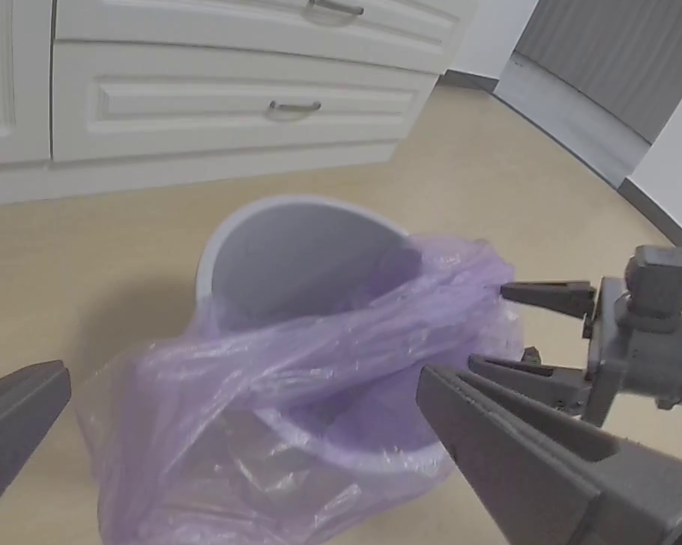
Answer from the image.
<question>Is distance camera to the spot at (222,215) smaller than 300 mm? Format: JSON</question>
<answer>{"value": false}</answer>
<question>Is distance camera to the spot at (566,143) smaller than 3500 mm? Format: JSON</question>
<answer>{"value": true}</answer>
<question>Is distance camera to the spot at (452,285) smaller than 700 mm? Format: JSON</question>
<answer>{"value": true}</answer>
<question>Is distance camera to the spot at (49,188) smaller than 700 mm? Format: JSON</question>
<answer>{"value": true}</answer>
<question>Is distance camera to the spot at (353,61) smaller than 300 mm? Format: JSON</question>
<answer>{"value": false}</answer>
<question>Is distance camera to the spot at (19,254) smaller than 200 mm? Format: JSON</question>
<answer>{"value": false}</answer>
